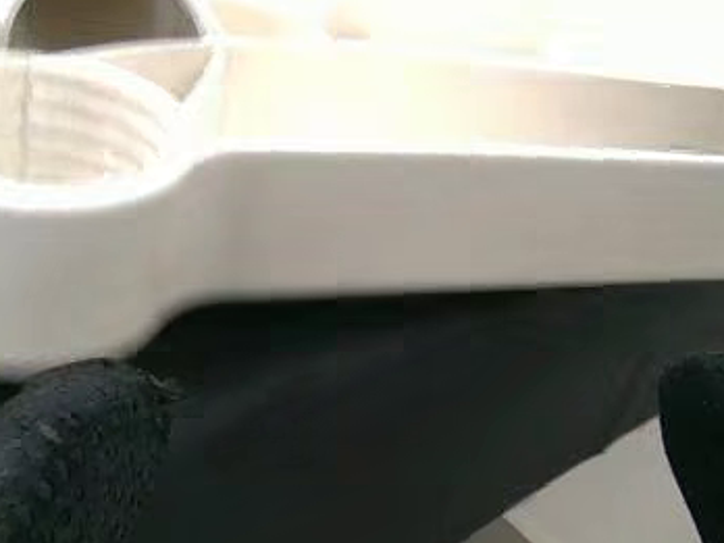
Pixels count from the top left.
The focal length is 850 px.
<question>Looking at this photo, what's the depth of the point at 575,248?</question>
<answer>approximately 21.3 cm</answer>
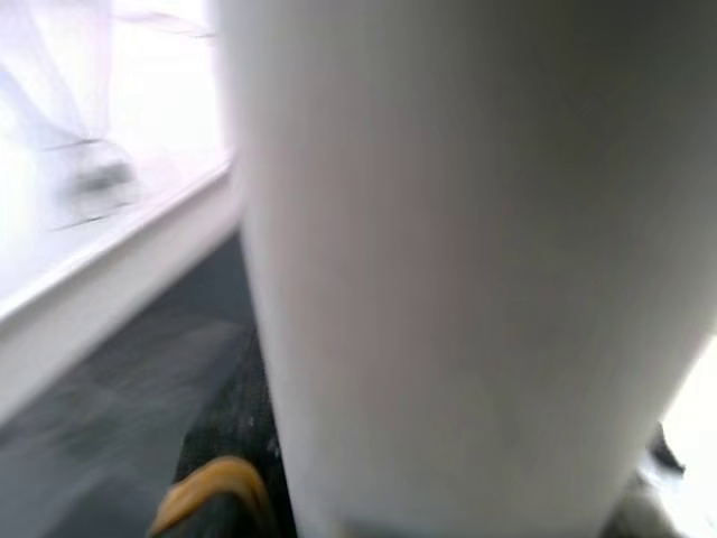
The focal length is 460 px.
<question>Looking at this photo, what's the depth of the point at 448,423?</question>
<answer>approximately 5.7 cm</answer>
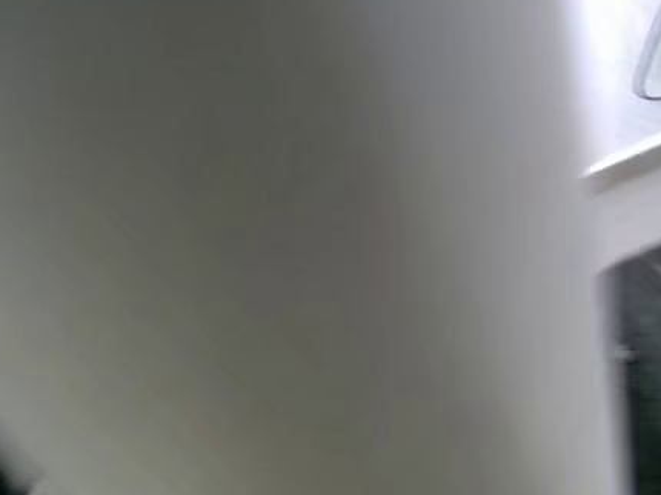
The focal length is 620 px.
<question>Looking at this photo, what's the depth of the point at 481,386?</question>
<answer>approximately 4.3 cm</answer>
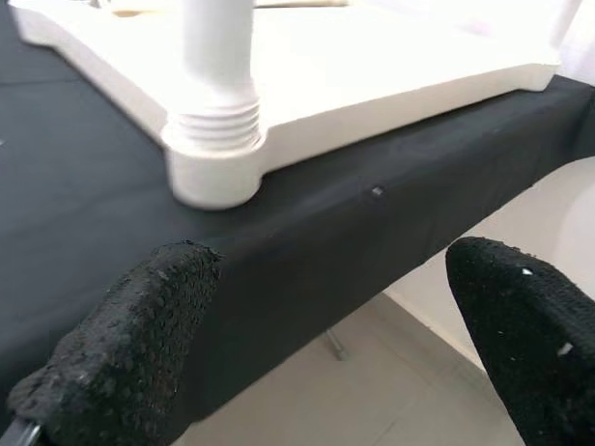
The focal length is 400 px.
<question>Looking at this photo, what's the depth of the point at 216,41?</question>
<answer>approximately 17.1 cm</answer>
